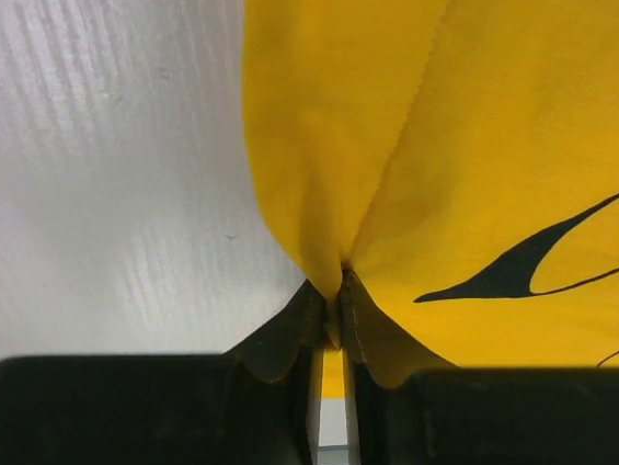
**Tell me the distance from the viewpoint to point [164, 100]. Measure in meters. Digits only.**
0.096

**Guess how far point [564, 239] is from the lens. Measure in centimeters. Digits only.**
13.5

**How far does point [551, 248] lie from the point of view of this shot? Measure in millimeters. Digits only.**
137

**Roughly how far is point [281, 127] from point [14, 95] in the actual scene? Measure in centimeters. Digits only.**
5.8

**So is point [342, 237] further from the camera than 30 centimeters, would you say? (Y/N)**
N

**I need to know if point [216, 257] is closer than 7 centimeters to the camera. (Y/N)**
N

